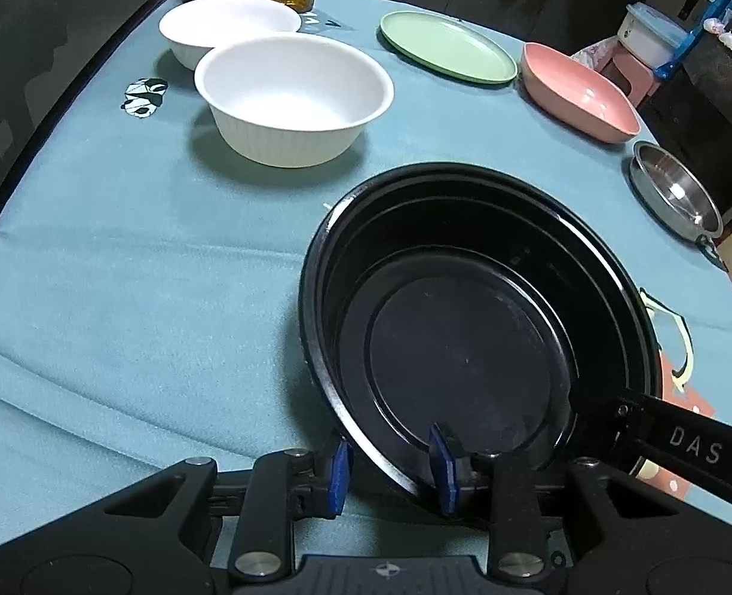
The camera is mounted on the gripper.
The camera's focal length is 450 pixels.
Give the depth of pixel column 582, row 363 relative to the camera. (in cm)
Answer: 20.5 centimetres
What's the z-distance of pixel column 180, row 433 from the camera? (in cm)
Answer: 16.4 centimetres
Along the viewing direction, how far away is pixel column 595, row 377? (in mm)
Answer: 197 millimetres
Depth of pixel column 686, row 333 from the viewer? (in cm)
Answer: 27.3 centimetres
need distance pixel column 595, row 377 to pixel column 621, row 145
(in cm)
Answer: 33.3 centimetres
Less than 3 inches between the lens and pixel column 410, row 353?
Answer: no
